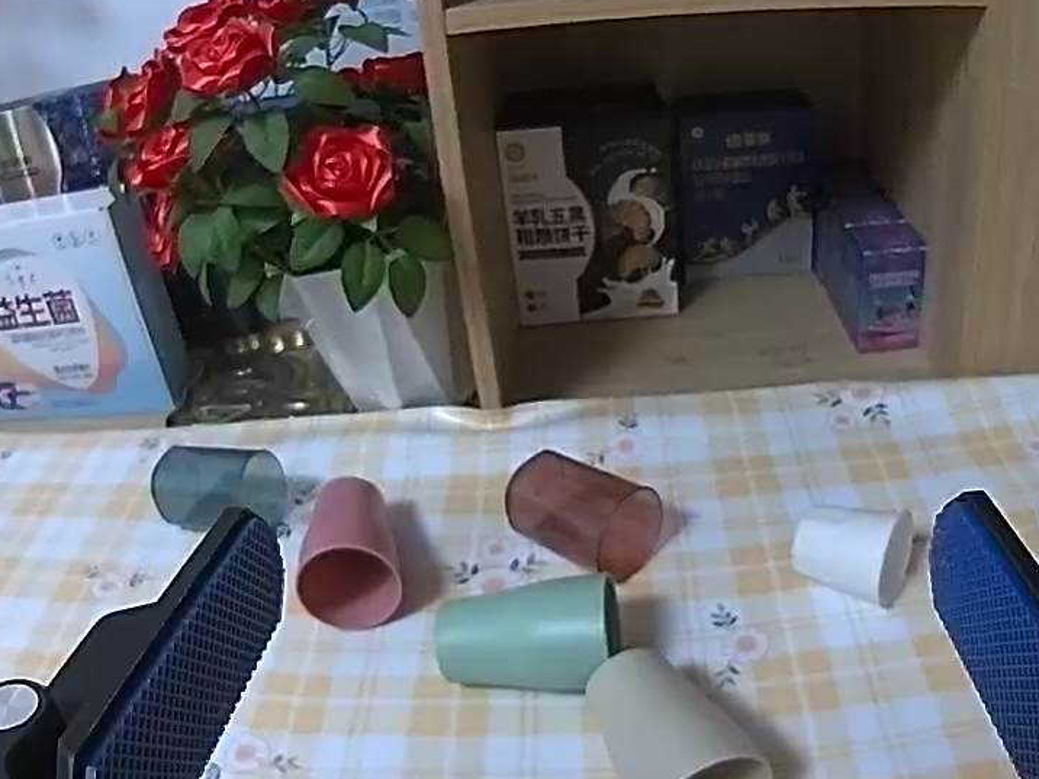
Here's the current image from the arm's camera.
Is the claim 'the beige cup near column 672, row 769 is nearer the camera than the small red cup near column 600, row 521' true? yes
If the white cup near column 858, row 553 were exchanged with the beige cup near column 672, row 769, would the white cup near column 858, row 553 have to travel leftward in the camera's view? yes
If the green cup near column 552, row 633 is tapped gently on its right side as the camera sees it, so it shifts a bit, are the white cup near column 858, row 553 and the green cup near column 552, row 633 closer together or further apart afterwards? further apart
